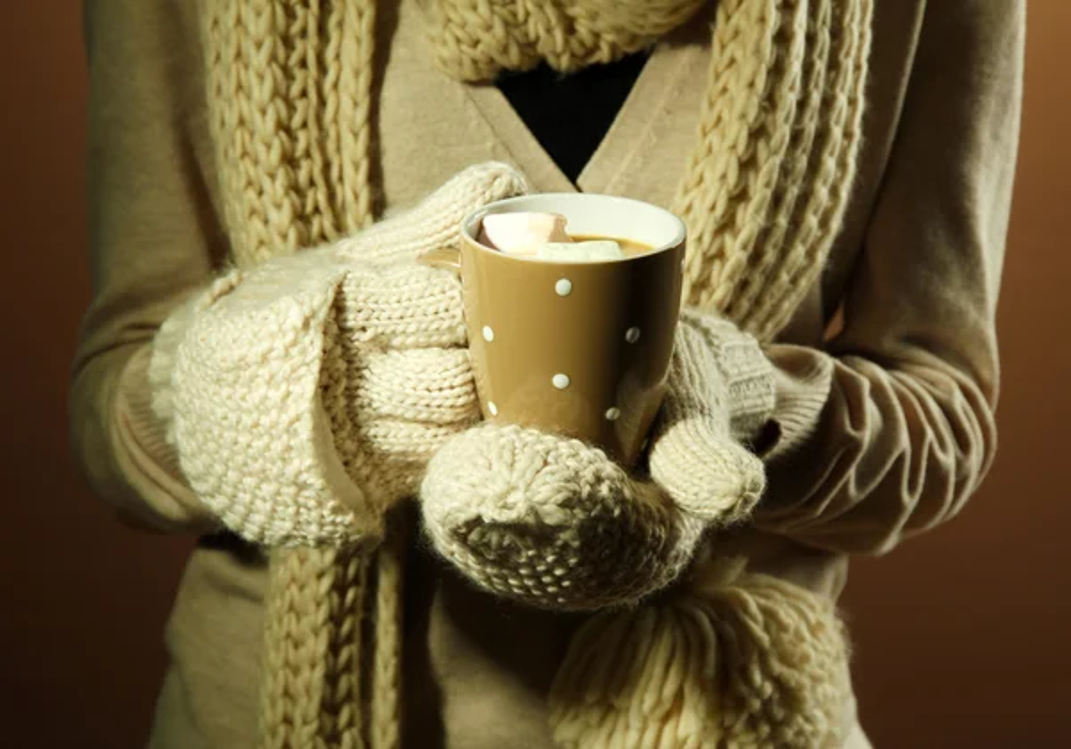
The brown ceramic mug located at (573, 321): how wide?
0.094 meters
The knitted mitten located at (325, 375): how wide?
0.113 meters
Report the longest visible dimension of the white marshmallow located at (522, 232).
0.034 meters
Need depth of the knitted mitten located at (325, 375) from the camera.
0.725 meters
